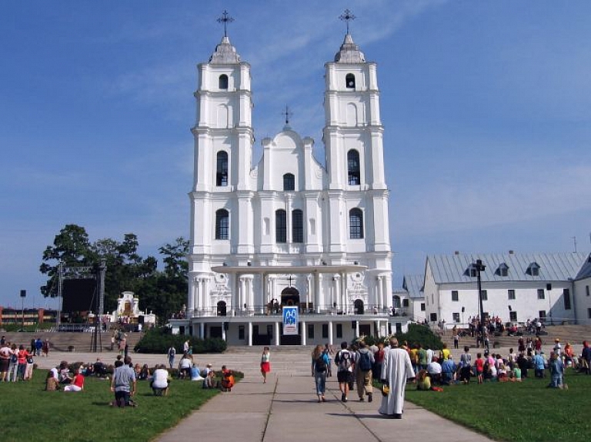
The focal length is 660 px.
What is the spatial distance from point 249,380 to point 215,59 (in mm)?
44354

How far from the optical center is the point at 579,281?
222ft

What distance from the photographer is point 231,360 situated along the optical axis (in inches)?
1547

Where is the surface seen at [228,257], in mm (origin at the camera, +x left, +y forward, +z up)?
(6026, 59031, -3237)

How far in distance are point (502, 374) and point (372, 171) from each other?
38204 millimetres

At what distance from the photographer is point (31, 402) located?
16391 millimetres

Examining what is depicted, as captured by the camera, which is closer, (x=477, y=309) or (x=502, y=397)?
(x=502, y=397)

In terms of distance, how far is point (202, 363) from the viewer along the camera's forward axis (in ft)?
121

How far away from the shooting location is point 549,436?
1112 centimetres

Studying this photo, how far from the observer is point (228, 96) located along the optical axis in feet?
207

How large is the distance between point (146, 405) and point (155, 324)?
202ft

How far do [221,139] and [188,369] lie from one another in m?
38.0

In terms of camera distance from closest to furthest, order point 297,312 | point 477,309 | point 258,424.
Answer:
point 258,424
point 297,312
point 477,309

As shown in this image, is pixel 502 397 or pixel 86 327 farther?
pixel 86 327

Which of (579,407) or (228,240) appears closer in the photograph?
(579,407)

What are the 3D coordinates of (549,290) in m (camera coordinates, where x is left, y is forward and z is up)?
(-26.56, 68.88, -7.31)

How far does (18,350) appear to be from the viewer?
25156mm

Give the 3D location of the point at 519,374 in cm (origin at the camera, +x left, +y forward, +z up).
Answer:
(-832, 2445, -571)

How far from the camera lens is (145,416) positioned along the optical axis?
1412 centimetres

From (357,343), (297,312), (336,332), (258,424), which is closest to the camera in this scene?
(258,424)

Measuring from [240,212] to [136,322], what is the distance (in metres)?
21.3

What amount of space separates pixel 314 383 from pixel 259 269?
28.6m

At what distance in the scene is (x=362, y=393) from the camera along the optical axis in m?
17.8
